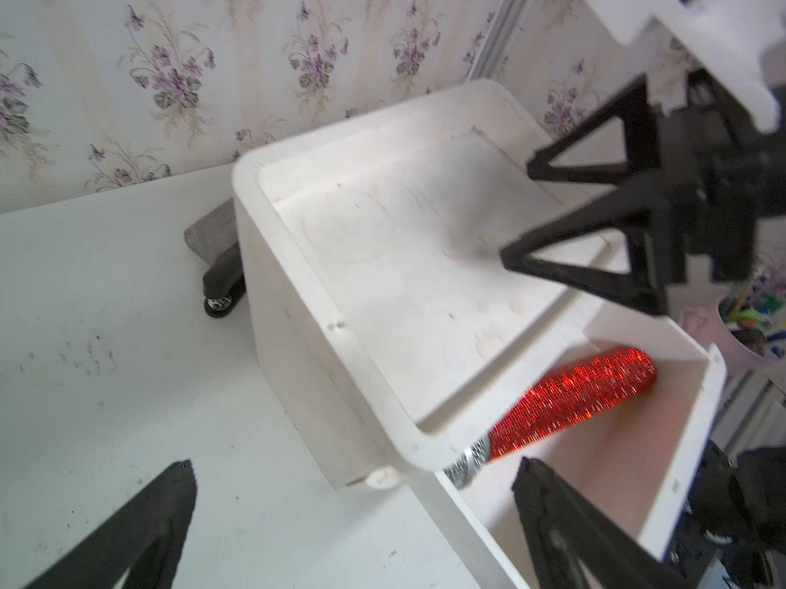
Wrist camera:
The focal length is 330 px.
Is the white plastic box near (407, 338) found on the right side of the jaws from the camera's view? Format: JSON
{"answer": true}
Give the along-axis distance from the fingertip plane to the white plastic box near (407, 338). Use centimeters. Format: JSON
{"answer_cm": 10.4}
